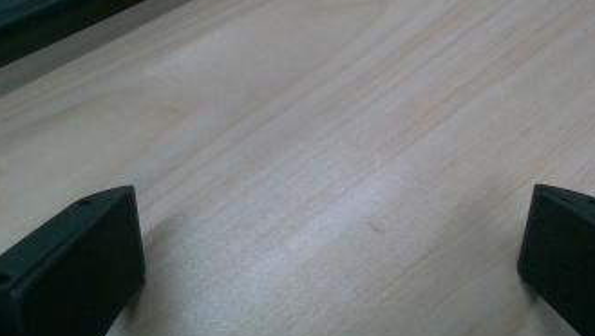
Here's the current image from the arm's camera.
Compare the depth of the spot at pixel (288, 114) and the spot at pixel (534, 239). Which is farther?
The spot at pixel (288, 114)
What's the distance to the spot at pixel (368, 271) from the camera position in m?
Approximately 0.101 m
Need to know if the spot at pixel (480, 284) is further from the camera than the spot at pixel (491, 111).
No
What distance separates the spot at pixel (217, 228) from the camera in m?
Approximately 0.106 m
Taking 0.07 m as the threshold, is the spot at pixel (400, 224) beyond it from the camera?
Yes
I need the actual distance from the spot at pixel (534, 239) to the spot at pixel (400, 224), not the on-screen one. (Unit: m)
Approximately 0.032 m
